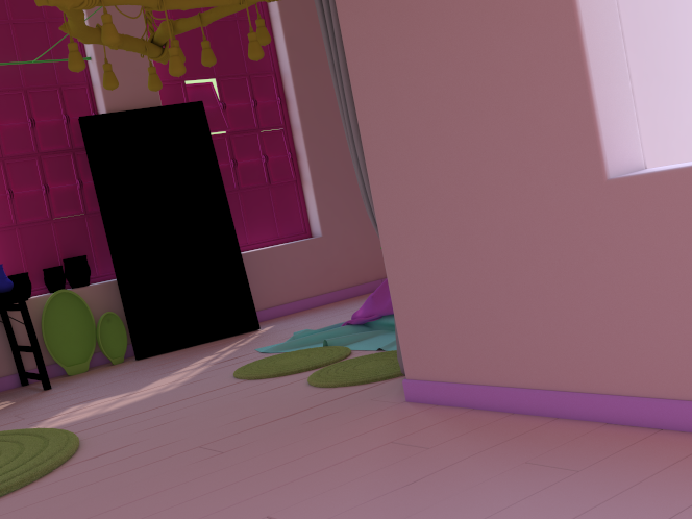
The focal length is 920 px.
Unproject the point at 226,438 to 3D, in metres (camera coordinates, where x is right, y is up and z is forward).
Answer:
(-0.58, -0.87, 4.52)

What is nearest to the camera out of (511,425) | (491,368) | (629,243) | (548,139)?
(629,243)

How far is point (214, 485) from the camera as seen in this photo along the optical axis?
3.75 meters

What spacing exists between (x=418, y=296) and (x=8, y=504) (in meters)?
2.02

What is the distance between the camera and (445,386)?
4.27 m

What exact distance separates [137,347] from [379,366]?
10.8ft

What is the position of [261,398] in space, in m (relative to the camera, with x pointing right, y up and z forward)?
(-0.49, -0.80, 5.34)

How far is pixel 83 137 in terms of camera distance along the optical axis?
27.1 ft

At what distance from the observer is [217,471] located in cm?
395

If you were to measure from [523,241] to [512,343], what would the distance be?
1.51ft

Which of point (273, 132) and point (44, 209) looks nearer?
point (44, 209)

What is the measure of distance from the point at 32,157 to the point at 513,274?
18.7 feet

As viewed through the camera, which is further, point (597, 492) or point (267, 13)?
point (267, 13)

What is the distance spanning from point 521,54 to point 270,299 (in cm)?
606

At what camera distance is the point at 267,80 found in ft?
31.8

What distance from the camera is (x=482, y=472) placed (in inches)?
127

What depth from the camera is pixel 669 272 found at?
10.4ft

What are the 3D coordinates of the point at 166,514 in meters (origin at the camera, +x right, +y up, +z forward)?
(-0.67, -0.95, 3.49)

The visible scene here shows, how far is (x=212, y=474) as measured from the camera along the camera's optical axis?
154 inches

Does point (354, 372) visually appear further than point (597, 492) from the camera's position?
Yes

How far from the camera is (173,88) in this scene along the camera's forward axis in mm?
9062

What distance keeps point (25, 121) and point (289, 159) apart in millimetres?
2700

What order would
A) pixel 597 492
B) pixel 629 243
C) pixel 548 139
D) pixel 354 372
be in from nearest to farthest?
pixel 597 492
pixel 629 243
pixel 548 139
pixel 354 372
